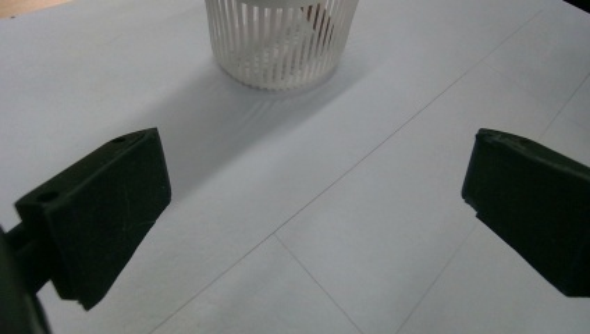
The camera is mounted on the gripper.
- point (464, 49) distance from viewpoint: 13.4 inches
- the basket at (281, 42) camera distance: 8.4 inches
- point (400, 233) camera depth: 8.3 inches
- the basket at (281, 42) to point (464, 49) dist: 9.6 inches
